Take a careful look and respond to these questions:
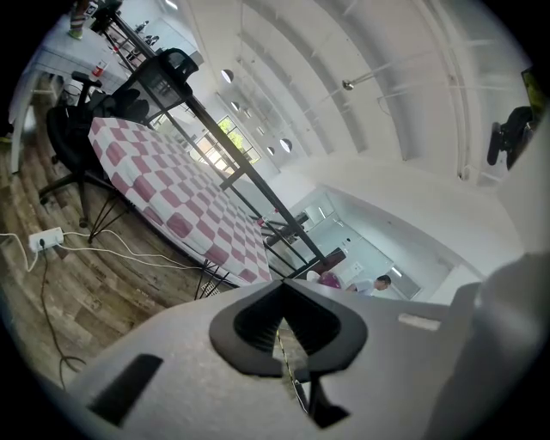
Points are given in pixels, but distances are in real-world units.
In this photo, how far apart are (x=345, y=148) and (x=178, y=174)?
443.1 centimetres

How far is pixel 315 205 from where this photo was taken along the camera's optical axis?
14.680 ft

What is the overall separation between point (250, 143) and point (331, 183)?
14.868 feet

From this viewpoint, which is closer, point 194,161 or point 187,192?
point 187,192

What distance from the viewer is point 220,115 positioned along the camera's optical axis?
189.24 inches

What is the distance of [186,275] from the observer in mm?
985

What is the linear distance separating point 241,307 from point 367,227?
14.654 feet

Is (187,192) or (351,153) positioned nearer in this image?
(187,192)

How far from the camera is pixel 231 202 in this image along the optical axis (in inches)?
37.96

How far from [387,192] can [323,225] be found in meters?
2.85

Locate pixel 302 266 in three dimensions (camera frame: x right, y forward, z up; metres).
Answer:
(0.343, 1.714, -0.662)

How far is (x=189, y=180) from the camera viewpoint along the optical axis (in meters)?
0.60

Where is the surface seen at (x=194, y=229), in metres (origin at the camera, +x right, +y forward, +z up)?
(-0.309, 0.433, -0.041)

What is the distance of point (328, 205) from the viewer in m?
4.57

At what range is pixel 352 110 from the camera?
2379mm

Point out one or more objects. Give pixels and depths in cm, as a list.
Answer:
- table (171, 189): 43.1 cm

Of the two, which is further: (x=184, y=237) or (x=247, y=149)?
(x=247, y=149)

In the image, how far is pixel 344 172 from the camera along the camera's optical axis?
3.18 meters
